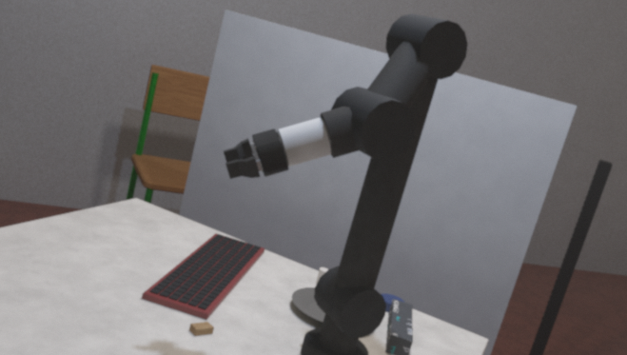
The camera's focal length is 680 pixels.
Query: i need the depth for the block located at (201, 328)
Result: 1.17 metres
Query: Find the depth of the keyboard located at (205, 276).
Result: 1.39 metres
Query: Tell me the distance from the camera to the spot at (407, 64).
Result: 1.03 metres
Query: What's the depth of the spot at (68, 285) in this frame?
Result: 1.23 metres
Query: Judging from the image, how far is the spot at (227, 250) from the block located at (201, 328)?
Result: 0.40 metres
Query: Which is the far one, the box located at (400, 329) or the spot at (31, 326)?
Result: the box located at (400, 329)
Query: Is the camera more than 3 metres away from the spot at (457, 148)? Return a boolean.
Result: false
